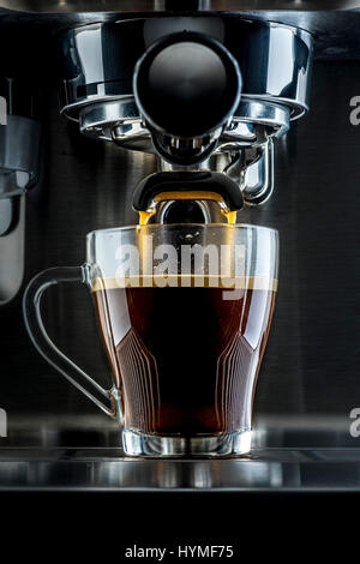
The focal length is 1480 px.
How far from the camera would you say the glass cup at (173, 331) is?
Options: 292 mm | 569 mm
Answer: 569 mm
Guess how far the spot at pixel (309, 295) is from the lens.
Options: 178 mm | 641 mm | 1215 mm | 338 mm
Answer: 641 mm
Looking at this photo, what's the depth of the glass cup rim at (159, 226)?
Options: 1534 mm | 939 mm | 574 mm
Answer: 574 mm
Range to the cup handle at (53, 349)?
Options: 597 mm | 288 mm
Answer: 597 mm
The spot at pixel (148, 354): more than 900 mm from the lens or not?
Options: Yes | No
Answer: No
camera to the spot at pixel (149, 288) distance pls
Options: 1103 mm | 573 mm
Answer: 573 mm
